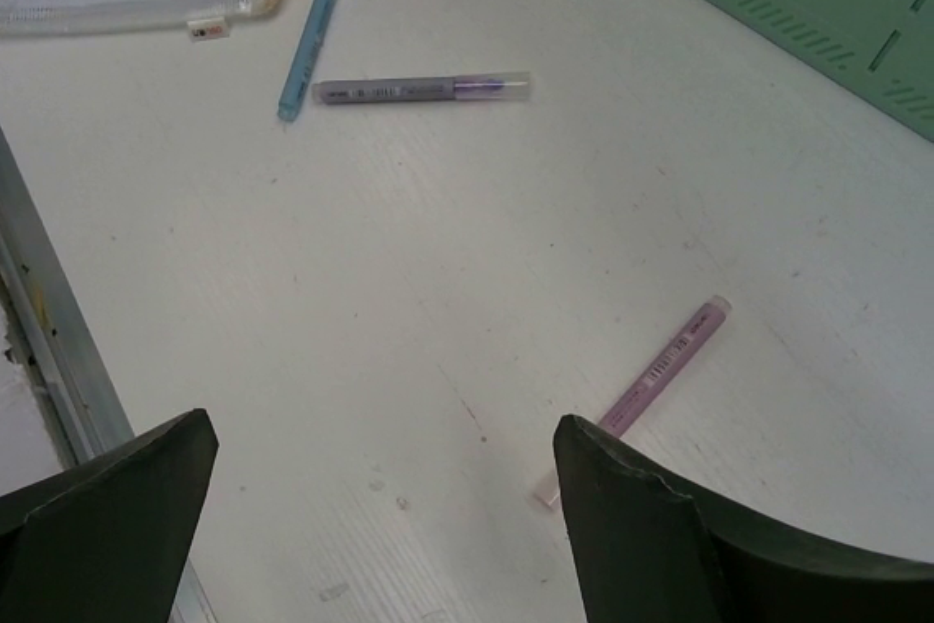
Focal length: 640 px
If the photo is rotated 90 degrees clockwise, which ends up farther right: the blue pen @ <313, 36> or the pink pen @ <674, 358>?
the blue pen
Would a robot that believes the blue pen @ <313, 36> is further left than the pink pen @ <674, 358> in this view be mistaken?
no
From the camera's view, is it false that the blue pen @ <313, 36> is to the right of the gripper?
yes
